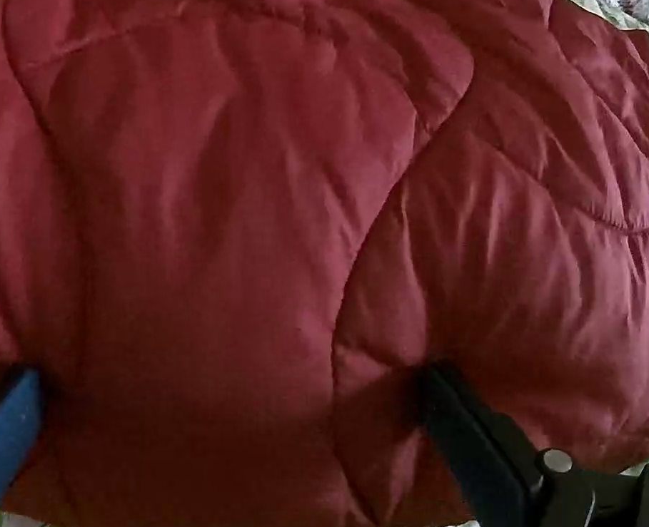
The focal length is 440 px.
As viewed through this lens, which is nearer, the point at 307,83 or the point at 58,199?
the point at 58,199

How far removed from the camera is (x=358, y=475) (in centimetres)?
9.7

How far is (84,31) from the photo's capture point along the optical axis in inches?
4.33

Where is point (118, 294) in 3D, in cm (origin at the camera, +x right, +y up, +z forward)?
(-4.4, -0.7, 8.6)

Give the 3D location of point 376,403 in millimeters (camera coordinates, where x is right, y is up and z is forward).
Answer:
(13, -32, 99)

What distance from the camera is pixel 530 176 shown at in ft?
0.414

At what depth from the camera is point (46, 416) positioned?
83 mm

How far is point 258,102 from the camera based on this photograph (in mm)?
109

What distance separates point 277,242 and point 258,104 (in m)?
0.039

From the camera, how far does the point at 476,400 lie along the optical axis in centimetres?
9.3

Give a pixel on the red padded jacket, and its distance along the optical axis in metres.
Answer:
(288,172), 0.103 metres

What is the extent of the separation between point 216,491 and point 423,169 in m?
0.095

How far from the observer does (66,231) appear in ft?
0.291

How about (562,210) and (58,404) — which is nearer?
(58,404)

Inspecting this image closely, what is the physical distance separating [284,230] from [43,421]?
72 millimetres

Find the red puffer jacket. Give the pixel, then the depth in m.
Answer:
[255, 201], 0.098 m

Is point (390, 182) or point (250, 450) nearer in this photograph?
point (250, 450)

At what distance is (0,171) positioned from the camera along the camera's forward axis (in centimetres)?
8.8

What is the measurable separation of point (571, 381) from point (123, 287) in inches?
4.72
